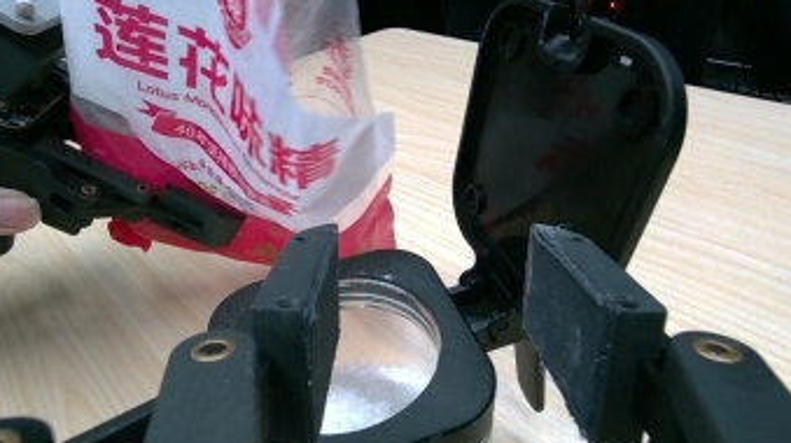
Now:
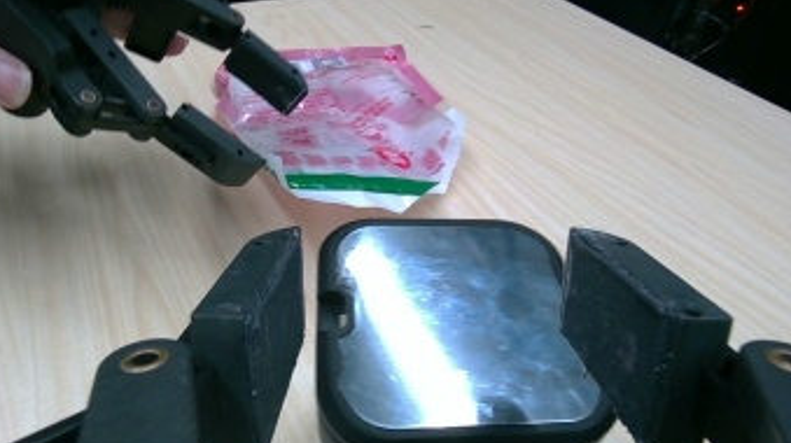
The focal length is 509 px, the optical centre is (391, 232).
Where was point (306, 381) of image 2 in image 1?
out of view
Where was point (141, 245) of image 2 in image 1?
[68, 366]
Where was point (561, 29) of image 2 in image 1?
[443, 61]
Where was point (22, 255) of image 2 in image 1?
out of view
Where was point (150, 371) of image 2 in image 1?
on the gripper
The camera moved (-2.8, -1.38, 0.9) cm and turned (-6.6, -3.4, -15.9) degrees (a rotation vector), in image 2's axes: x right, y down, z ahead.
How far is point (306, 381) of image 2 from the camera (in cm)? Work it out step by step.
Match in image 1: out of view, so can't triangulate
Estimated depth ≈ 21.2 cm
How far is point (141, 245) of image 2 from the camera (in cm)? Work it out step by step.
Match in image 1: (68, 366)
Lens distortion: small
With the camera's turn undone = (68, 366) rotated by (6.6, 3.4, 15.9) degrees = (97, 218)
Parallax in x = 97 - 141 = -44 px
Pixels from centre = 97 - 391 = -294 px
Depth = (focal length · move right - pixels from centre · move ahead) / parallax = (509 · (-2.8) - (-294) · 0.9) / (-44) = (-1425.2 - (-264.6)) / (-44) = -1160.6 / (-44) = 26.4 cm
